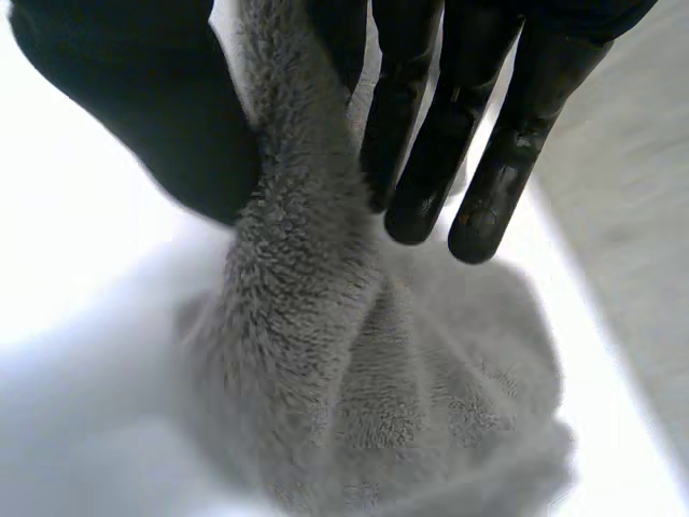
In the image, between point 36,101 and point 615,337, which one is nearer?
point 36,101

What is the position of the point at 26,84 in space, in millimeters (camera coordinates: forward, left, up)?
(240, 180, 98)

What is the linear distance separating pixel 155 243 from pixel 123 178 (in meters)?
0.044

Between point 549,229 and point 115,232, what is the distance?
57.1 cm

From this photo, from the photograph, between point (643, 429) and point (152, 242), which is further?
point (643, 429)

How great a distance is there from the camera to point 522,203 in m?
0.609

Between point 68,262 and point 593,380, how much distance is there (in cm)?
56.1

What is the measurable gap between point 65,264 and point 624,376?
0.648 m

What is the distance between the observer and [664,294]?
0.524 meters

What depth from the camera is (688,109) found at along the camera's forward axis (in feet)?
1.606

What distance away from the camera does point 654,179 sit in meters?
0.519

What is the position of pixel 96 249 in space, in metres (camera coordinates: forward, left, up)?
(0.231, 0.134, 0.003)

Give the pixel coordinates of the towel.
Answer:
(354,377)

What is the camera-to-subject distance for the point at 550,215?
611mm

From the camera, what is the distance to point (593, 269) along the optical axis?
578 millimetres

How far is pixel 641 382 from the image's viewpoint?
55.3cm

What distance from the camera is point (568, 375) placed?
0.485 meters
